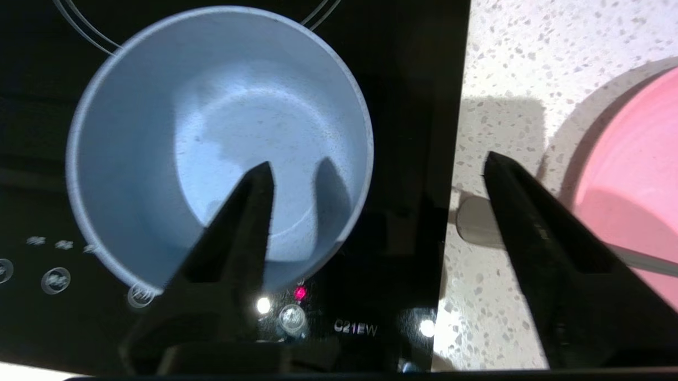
How far into the scene is the pink plate, counting from the camera?
Answer:
18.1 cm
What's the camera's distance to pixel (491, 139)?
Answer:
19.5 cm
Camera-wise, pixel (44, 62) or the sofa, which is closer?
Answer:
not found
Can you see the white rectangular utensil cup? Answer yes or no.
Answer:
no
How far from the camera would you say pixel (374, 204) is?
Answer:
18.9 cm
What is the true 3D distance from the bowl seen at (212, 131) to pixel (384, 33)?
Answer:
10.9 cm
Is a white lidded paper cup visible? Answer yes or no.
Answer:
no
